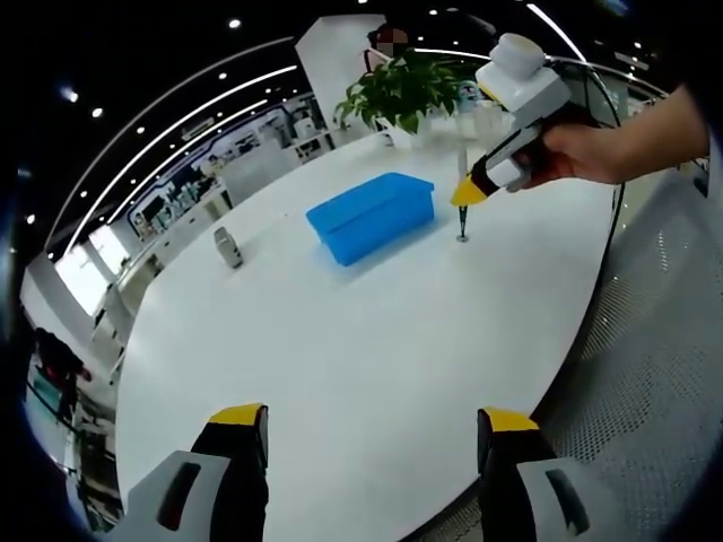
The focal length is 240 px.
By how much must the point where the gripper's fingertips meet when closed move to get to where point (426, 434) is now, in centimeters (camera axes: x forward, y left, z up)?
(3.5, -3.5, -4.6)

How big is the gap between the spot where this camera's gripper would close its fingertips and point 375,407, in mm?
70

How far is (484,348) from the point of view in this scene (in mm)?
182

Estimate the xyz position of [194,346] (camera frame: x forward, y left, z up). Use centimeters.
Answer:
(30.4, 29.5, -8.9)

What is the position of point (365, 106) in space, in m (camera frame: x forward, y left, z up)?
(0.545, 0.026, 0.544)

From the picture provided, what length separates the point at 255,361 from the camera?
0.246 meters

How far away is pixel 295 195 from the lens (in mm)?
631

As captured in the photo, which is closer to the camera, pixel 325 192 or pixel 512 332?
pixel 512 332

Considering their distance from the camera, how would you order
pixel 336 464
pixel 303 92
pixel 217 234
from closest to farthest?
pixel 336 464, pixel 217 234, pixel 303 92

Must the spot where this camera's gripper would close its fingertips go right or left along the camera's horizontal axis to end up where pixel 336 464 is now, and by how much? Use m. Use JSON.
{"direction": "left", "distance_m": 0.033}

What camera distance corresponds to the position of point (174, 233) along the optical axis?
1737 mm

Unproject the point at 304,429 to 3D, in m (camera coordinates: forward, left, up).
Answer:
(0.177, 0.061, -0.120)

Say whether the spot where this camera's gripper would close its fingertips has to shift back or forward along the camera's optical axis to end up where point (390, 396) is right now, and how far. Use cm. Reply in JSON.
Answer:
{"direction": "forward", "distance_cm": 6.4}

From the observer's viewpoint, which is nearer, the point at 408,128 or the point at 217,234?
the point at 217,234

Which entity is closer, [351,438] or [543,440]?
[543,440]

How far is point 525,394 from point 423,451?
88mm

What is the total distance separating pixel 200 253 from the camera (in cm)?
62.5

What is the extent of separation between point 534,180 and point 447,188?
0.220 meters

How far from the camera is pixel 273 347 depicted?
0.253m

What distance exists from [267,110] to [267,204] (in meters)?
4.957

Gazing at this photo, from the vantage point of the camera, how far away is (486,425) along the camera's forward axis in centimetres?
8.7

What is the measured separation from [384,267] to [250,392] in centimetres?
21.6

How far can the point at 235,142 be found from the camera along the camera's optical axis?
3650 mm

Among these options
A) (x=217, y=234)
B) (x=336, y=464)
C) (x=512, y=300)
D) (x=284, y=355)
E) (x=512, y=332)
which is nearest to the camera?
(x=336, y=464)

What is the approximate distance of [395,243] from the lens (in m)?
0.318

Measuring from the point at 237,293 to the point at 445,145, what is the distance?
0.683 meters

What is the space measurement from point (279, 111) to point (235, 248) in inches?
208.86
